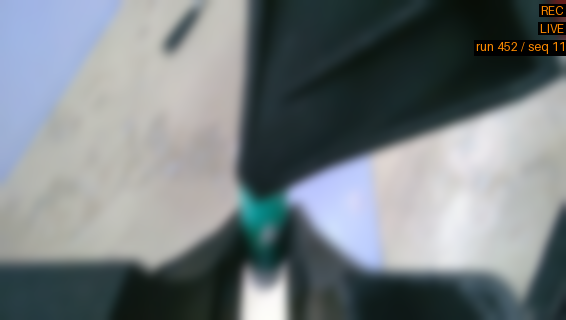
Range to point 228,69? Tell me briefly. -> Point 228,69 sits about 0.429 m away.
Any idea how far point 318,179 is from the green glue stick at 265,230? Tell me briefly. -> I'd say 0.267 m.
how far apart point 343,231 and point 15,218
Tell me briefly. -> They're about 0.486 m apart.
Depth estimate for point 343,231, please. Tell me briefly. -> Roughly 0.358 m.
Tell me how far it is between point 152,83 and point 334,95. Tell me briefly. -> About 0.447 m apart.
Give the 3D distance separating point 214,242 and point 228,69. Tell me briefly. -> I get 0.379 m.
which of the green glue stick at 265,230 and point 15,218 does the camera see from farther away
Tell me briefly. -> It would be point 15,218.
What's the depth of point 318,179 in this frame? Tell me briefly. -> Approximately 0.376 m.
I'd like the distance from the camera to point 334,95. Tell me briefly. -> 0.070 m or so.
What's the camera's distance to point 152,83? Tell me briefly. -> That's 0.443 m.
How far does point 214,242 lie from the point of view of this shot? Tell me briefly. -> Roughly 0.095 m from the viewpoint.
